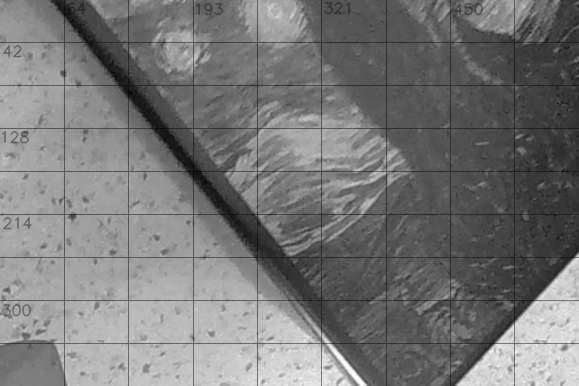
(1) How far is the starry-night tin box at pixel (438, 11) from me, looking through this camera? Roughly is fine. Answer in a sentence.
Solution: The starry-night tin box at pixel (438, 11) sits 14 centimetres from the camera.
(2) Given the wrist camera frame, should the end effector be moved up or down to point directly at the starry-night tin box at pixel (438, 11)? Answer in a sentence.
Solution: For the jaws to point directly at the starry-night tin box at pixel (438, 11), the camera frame direction is up.
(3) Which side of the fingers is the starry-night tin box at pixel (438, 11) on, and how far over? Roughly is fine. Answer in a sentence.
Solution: The side-to-side move that centers the gripper on the starry-night tin box at pixel (438, 11) is 3 centimetres right.
